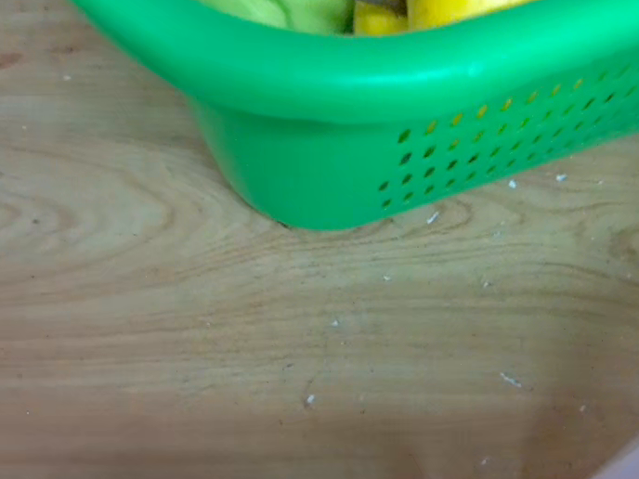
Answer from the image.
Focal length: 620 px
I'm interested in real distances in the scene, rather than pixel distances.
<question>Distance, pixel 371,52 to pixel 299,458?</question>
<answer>10.4 centimeters.</answer>
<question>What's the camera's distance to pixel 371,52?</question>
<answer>11.1 centimeters.</answer>
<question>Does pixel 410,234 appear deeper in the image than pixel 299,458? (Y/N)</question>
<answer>Y.</answer>
